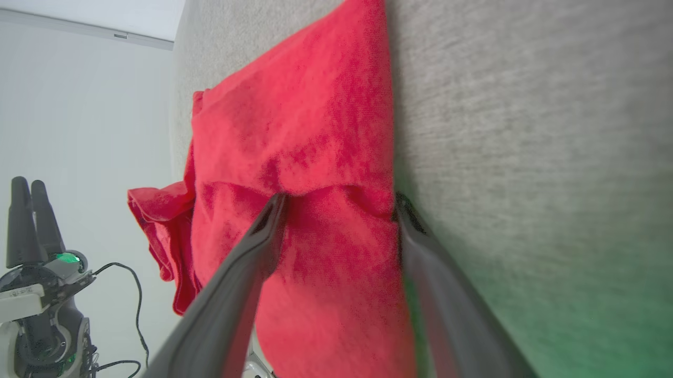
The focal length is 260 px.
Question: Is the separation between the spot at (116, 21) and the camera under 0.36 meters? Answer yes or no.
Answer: no

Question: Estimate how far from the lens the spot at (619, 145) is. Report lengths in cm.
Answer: 4.7 centimeters.

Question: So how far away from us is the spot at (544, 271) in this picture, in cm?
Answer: The depth is 6.0 centimeters.

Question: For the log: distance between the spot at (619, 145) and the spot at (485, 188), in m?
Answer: They're about 0.027 meters apart.

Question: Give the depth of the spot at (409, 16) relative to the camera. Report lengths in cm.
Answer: The depth is 8.0 centimeters.

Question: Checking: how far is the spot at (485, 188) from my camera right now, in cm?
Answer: Its depth is about 6.8 centimeters.

